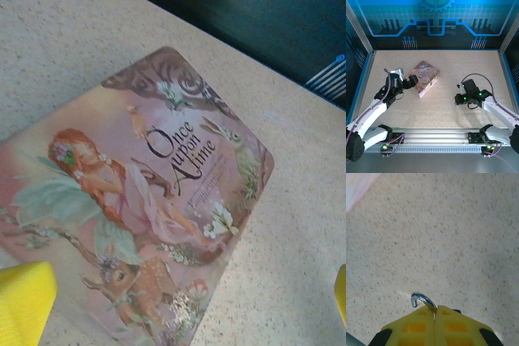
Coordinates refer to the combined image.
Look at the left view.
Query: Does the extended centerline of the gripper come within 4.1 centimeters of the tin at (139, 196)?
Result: No
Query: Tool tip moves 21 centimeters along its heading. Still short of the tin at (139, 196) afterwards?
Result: No
